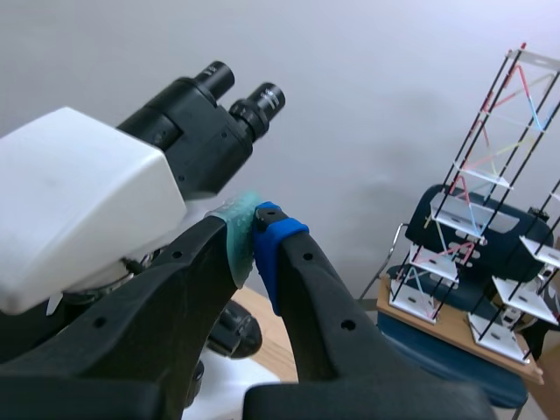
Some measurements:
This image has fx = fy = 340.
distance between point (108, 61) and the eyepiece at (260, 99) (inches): 36.0
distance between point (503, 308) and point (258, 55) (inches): 45.6
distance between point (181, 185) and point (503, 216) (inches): 49.0
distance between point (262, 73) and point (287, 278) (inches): 41.0
